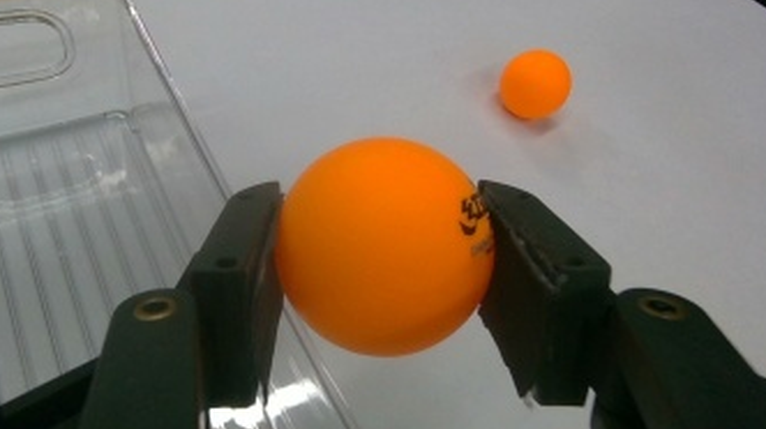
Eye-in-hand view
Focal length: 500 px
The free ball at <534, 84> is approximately 4 centimeters in width.
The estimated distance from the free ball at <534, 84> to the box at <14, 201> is 27 centimeters.
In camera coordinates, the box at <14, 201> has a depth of 21 centimeters.
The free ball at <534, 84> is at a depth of 28 centimeters.
